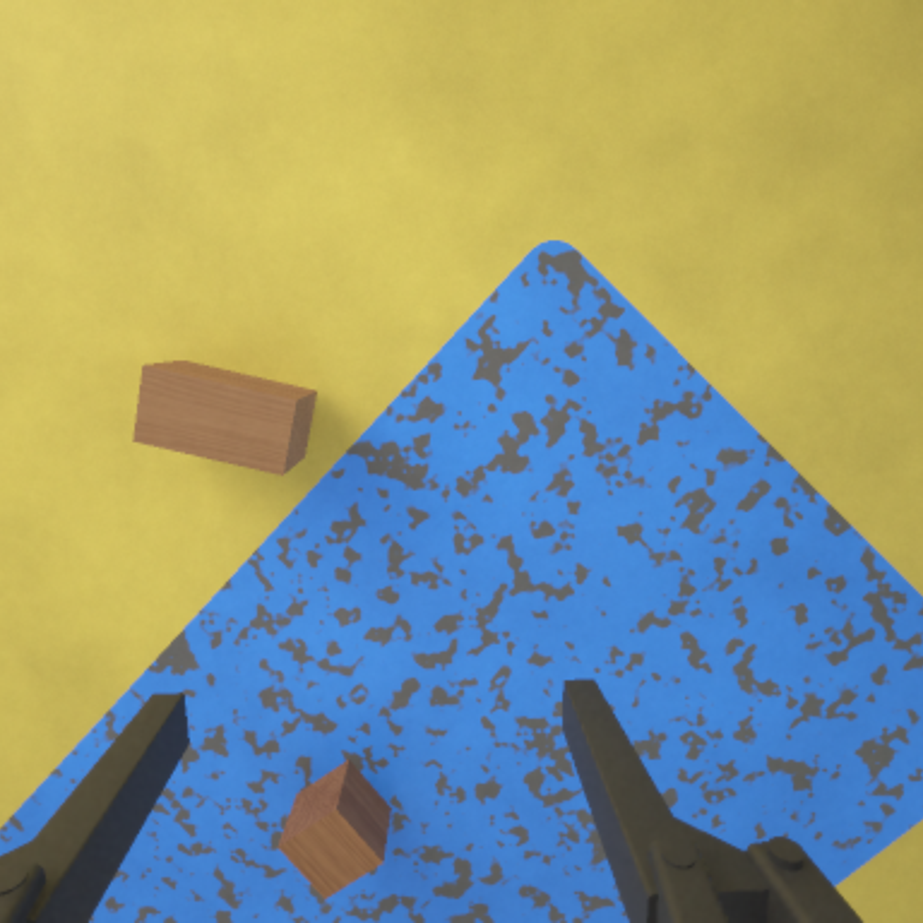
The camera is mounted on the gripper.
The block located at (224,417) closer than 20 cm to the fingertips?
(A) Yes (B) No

A

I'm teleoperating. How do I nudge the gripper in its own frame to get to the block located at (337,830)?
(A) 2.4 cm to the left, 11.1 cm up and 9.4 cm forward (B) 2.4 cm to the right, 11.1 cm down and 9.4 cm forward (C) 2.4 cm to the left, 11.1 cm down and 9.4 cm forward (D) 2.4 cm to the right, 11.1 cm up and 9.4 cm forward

C

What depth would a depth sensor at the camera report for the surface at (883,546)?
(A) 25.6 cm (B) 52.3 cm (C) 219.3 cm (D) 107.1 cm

A

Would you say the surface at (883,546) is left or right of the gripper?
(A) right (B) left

A

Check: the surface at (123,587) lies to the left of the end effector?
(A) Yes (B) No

A

